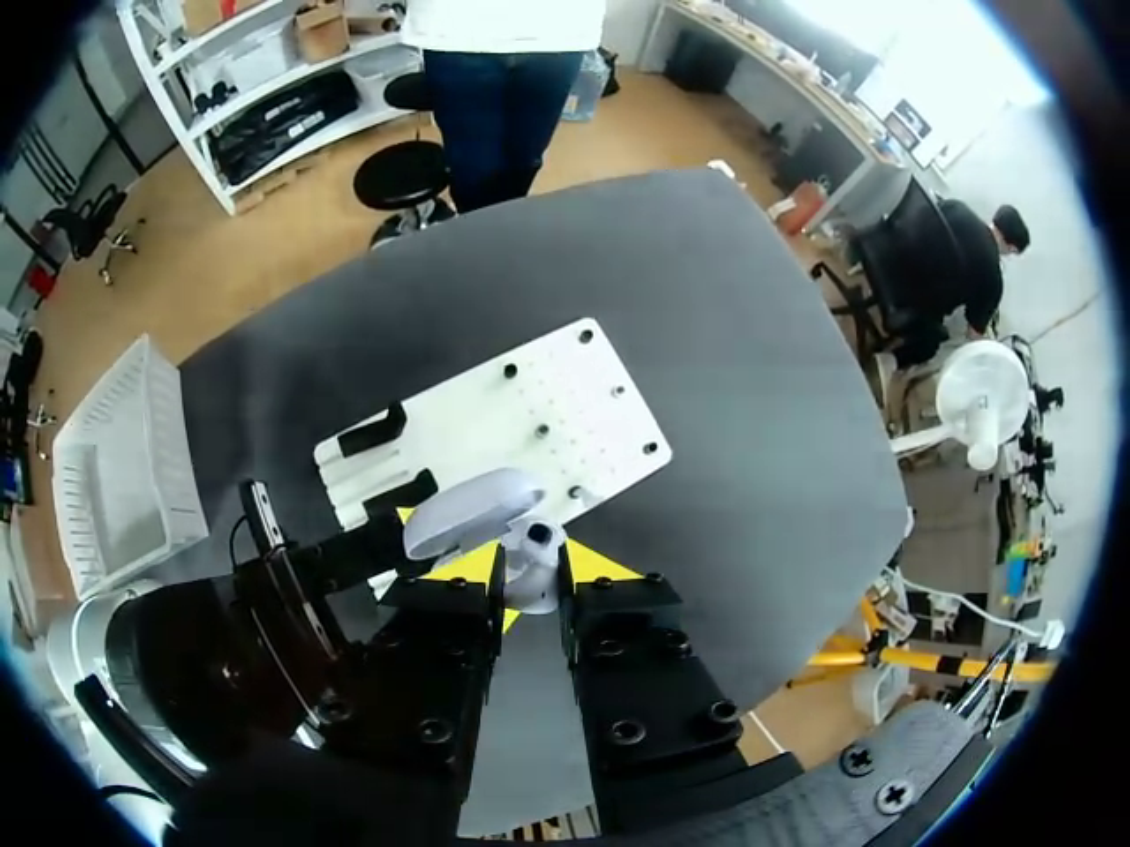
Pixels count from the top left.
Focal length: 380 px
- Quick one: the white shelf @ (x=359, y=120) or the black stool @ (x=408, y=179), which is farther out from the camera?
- The white shelf.
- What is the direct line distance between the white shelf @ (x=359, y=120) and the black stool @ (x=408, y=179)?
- 95.8 centimeters.
